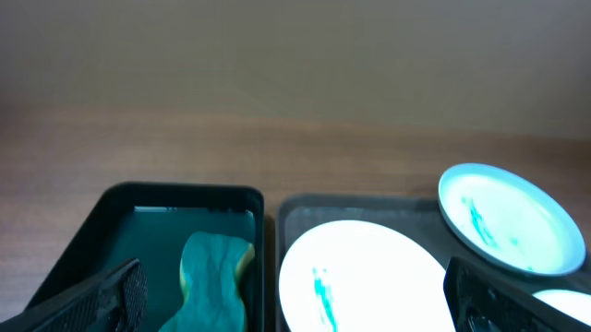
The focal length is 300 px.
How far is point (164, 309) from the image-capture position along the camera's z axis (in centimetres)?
27.8

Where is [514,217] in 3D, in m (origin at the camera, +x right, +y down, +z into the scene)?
(0.314, 0.072, 0.424)

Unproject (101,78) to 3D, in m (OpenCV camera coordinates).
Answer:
(-0.358, -0.164, 0.549)

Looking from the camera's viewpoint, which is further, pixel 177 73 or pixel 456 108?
pixel 456 108

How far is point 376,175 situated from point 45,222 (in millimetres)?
456

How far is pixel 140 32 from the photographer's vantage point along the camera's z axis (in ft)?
1.665

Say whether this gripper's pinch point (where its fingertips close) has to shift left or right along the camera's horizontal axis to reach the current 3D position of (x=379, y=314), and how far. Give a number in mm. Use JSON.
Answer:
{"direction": "right", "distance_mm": 85}

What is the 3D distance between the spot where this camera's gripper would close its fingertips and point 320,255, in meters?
0.256

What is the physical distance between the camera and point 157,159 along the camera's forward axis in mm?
470

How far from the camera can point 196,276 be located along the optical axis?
0.904 ft

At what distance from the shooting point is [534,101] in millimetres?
653

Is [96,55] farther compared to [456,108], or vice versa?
[456,108]

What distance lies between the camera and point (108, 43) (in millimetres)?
514

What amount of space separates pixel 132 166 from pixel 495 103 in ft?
2.376

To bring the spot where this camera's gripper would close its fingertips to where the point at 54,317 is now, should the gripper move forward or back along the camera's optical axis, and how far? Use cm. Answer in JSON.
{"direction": "back", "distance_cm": 3.4}

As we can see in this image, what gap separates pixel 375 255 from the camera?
1.151 feet

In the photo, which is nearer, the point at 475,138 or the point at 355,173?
the point at 355,173

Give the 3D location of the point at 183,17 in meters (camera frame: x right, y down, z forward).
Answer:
(-0.188, -0.251, 0.500)

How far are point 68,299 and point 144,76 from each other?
0.573 meters

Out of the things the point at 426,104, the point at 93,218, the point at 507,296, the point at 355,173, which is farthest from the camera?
the point at 426,104

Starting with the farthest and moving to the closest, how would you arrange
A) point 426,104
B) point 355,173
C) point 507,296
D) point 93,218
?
point 426,104
point 355,173
point 93,218
point 507,296

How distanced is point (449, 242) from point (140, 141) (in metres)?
0.498

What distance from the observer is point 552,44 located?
579mm

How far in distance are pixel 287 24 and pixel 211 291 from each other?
44.4 cm

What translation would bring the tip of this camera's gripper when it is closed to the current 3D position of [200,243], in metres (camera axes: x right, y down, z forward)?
(-0.095, 0.045, 0.210)

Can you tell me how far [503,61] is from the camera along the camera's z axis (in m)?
0.591

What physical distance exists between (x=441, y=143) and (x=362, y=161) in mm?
208
